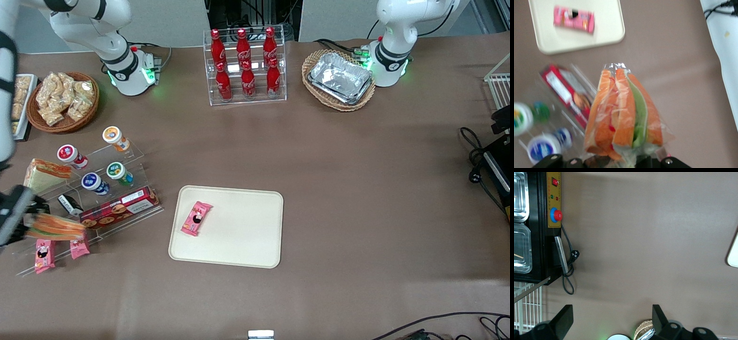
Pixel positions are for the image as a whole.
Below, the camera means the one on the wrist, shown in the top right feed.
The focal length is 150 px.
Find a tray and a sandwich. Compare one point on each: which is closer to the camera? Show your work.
Tray: pixel (609, 33), depth ~ 45.9 cm
Sandwich: pixel (623, 116), depth ~ 10.2 cm
Depths: 10.2 < 45.9
Closer to the camera: sandwich
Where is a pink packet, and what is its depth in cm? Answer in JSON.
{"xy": [573, 18], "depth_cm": 42.1}
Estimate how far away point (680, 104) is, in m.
0.473
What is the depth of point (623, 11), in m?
0.464
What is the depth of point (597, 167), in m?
0.098
